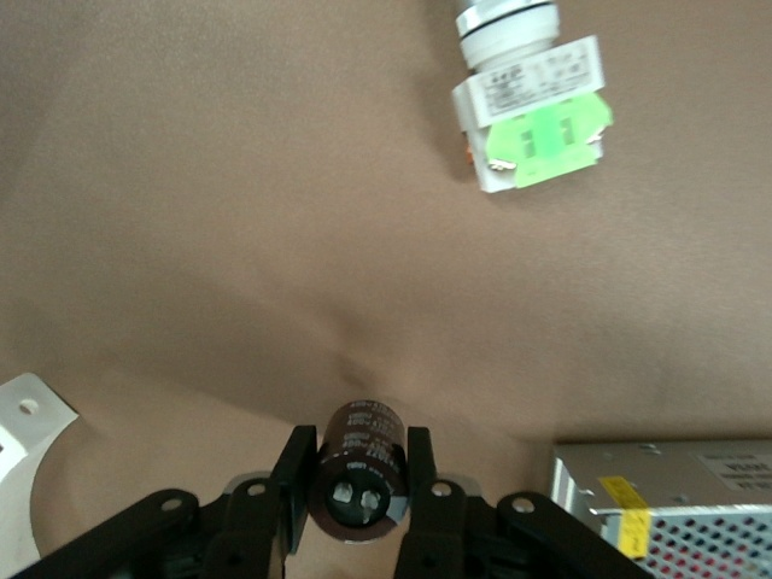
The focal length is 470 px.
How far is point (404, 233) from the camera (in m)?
0.169
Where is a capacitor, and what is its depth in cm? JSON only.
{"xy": [363, 463], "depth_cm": 13.6}
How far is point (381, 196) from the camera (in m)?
0.165
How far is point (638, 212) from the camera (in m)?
0.170
